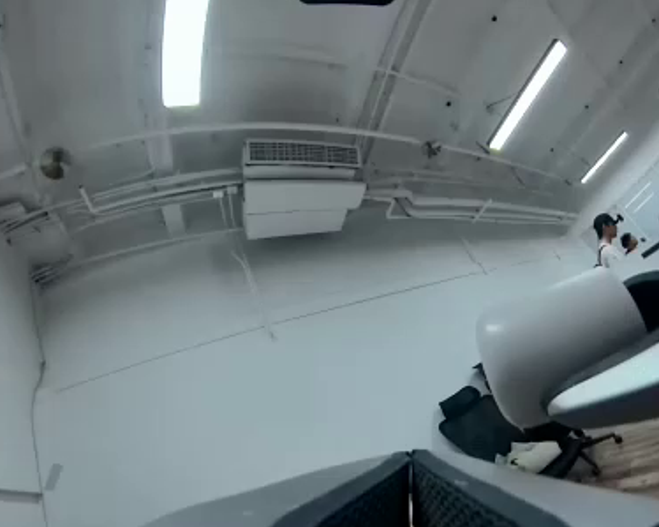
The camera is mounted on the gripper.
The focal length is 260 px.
From the camera, how far is the spot at (427, 148)? Roughly is fine. Tell me briefly. Close to 2.1m.
For my depth test, please say which of the spot at (245, 210) and the spot at (402, 94) is the farther object. Answer in a sentence. The farther one is the spot at (402, 94).
Find the depth of the spot at (436, 106). Roughly is fine. Tell me briefly. Around 2.6m.
